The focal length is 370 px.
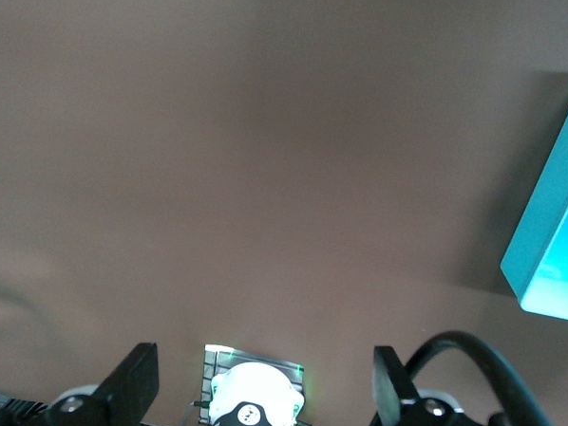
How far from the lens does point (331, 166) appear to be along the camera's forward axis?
559mm

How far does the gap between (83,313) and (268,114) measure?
0.541 m

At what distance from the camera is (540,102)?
490 mm

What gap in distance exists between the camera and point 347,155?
0.551 m

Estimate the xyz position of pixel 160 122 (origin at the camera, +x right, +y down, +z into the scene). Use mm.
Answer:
(-189, -139, 570)

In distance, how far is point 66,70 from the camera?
561 mm

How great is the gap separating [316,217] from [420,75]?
25.5 cm

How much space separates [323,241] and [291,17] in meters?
0.334

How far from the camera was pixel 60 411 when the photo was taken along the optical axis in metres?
0.102

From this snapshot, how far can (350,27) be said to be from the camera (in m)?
0.489

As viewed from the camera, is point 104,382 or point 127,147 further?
point 127,147

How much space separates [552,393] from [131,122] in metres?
0.873

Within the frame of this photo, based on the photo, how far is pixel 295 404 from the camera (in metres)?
0.686

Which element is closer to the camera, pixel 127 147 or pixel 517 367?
pixel 127 147

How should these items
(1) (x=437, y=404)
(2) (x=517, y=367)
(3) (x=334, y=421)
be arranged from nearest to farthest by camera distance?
(1) (x=437, y=404), (2) (x=517, y=367), (3) (x=334, y=421)

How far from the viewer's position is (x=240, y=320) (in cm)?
68.6

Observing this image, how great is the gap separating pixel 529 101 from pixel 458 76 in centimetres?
10.4

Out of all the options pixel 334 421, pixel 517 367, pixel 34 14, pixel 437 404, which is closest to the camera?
pixel 437 404

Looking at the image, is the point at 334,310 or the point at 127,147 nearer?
the point at 127,147

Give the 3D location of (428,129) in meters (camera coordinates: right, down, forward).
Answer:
(0.208, -0.120, 0.522)

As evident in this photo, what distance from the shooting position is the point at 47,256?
0.690m

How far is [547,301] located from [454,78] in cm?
33.3

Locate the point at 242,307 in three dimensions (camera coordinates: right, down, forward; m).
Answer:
(-0.076, 0.175, 0.674)
